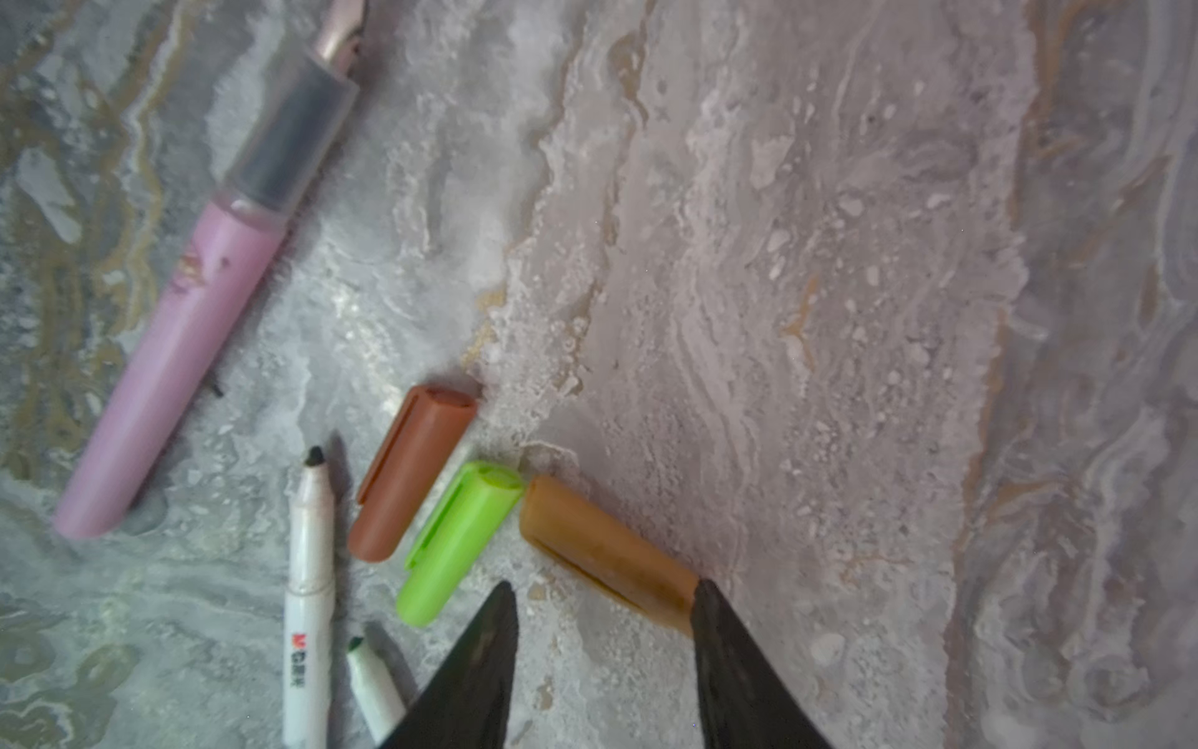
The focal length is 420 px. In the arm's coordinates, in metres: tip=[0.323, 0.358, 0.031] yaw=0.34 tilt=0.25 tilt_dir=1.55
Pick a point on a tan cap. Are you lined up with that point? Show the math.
Tan cap: at (568, 526)
Going straight down, the gripper lands at: (599, 590)
Gap right in the image ≈ -0.007 m
Gap up in the image ≈ 0.016 m
Image right, in the arm's axes = (cos(yaw), sin(yaw)) = (cos(0.34), sin(0.34)) = (0.943, 0.333)
Image up, in the arm's axes = (-sin(yaw), cos(yaw)) = (-0.333, 0.943)
Move = gap right * image right + gap up * image up = -0.007 * (0.943, 0.333) + 0.016 * (-0.333, 0.943) = (-0.012, 0.013) m
New position = tip + move = (0.323, 0.358) + (-0.012, 0.013) = (0.311, 0.371) m
Distance to move = sqrt((-0.012)^2 + 0.013^2) = 0.018 m
Lined up (within 0.02 m)? 0.018 < 0.02, so yes
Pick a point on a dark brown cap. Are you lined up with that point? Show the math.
Dark brown cap: at (434, 414)
Going straight down, the gripper lands at: (599, 590)
Gap right in the image ≈ -0.034 m
Gap up in the image ≈ 0.042 m
Image right, in the arm's axes = (cos(yaw), sin(yaw)) = (cos(0.34), sin(0.34)) = (0.943, 0.333)
Image up, in the arm's axes = (-sin(yaw), cos(yaw)) = (-0.333, 0.943)
Move = gap right * image right + gap up * image up = -0.034 * (0.943, 0.333) + 0.042 * (-0.333, 0.943) = (-0.046, 0.028) m
New position = tip + move = (0.323, 0.358) + (-0.046, 0.028) = (0.277, 0.386) m
Distance to move = sqrt((-0.046)^2 + 0.028^2) = 0.054 m
Lined up (within 0.02 m)? 0.054 >= 0.02, so no
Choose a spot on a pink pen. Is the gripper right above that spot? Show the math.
Pink pen: at (243, 222)
Going straight down, the gripper lands at: (599, 590)
Gap right in the image ≈ -0.065 m
Gap up in the image ≈ 0.077 m
Image right, in the arm's axes = (cos(yaw), sin(yaw)) = (cos(0.34), sin(0.34)) = (0.943, 0.333)
Image up, in the arm's axes = (-sin(yaw), cos(yaw)) = (-0.333, 0.943)
Move = gap right * image right + gap up * image up = -0.065 * (0.943, 0.333) + 0.077 * (-0.333, 0.943) = (-0.087, 0.051) m
New position = tip + move = (0.323, 0.358) + (-0.087, 0.051) = (0.236, 0.409) m
Distance to move = sqrt((-0.087)^2 + 0.051^2) = 0.101 m
Lined up (within 0.02 m)? 0.101 >= 0.02, so no
